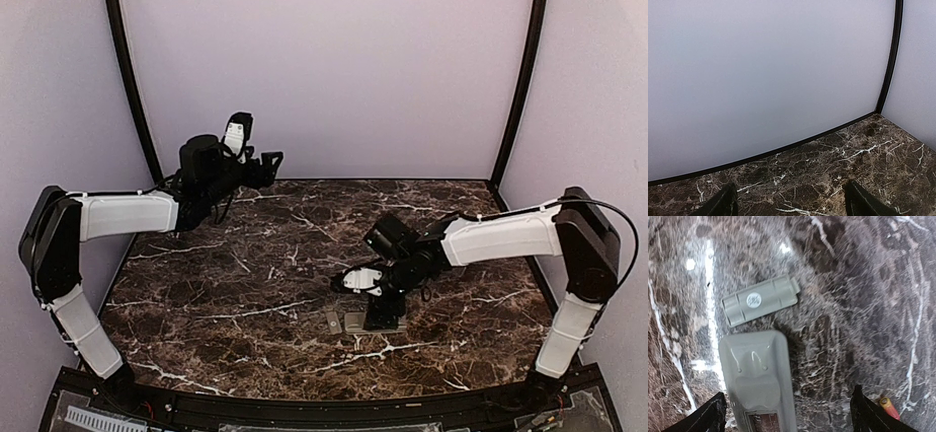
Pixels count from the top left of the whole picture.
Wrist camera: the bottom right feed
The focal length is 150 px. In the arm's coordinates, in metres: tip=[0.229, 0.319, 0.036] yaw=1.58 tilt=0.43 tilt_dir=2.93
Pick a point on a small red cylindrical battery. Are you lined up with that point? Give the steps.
Small red cylindrical battery: at (888, 408)
Where the gripper would land: (787, 397)
Gap right in the image ≈ 0.106 m
Gap up in the image ≈ -0.037 m
Image right, in the arm's axes = (cos(yaw), sin(yaw)) = (cos(1.58), sin(1.58)) = (-0.009, 1.000)
Image up, in the arm's axes = (-sin(yaw), cos(yaw)) = (-1.000, -0.009)
Move = gap right × image right + gap up × image up = 0.106 × (-0.009, 1.000) + (-0.037) × (-1.000, -0.009) = (0.036, 0.106) m
Goal = tip + move = (0.229, 0.319) + (0.036, 0.106) = (0.265, 0.425) m
Length of the move = √(0.036² + 0.106²) = 0.112 m
Lined up (within 0.02 m)? 0.112 ≥ 0.02, so no
